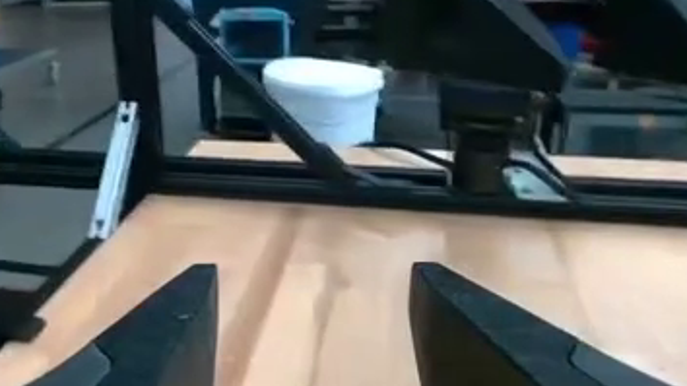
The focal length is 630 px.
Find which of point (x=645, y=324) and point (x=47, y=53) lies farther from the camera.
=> point (x=47, y=53)
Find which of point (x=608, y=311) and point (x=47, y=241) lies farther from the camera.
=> point (x=47, y=241)
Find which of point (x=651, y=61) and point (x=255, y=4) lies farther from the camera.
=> point (x=255, y=4)
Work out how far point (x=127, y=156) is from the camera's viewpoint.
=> 25.0 in
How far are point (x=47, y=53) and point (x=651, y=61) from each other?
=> 173.4 in
